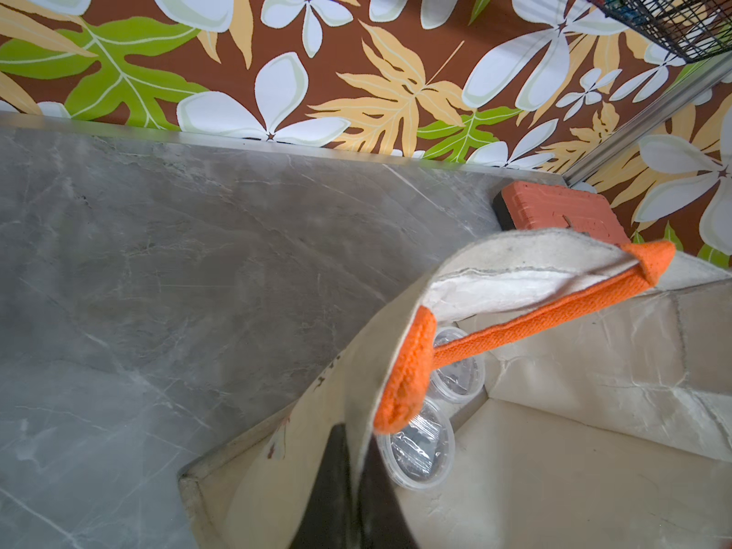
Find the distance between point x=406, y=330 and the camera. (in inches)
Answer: 3.5 in.
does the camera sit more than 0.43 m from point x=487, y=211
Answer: Yes.
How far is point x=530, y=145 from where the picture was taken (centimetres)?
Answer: 64.3 cm.
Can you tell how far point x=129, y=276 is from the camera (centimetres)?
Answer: 27.4 cm.
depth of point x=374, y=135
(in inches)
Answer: 19.4 in.
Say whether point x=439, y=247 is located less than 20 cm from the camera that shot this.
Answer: No.
